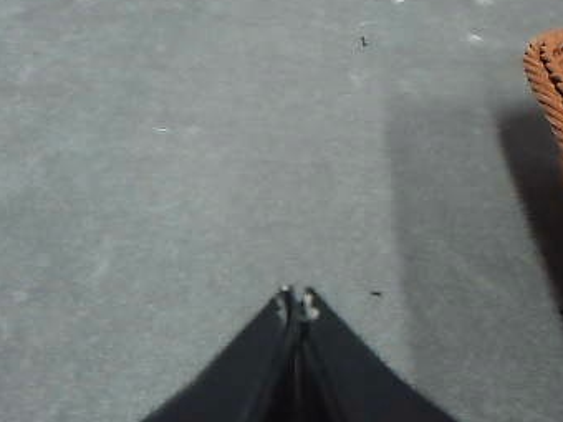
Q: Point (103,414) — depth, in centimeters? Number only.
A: 25.9
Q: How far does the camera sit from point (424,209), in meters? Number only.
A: 0.353
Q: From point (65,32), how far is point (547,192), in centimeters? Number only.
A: 33.4
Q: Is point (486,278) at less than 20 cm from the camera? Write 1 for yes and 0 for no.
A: 0
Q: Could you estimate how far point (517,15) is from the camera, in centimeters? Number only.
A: 54.2
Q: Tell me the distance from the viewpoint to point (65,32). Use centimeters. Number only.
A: 51.2
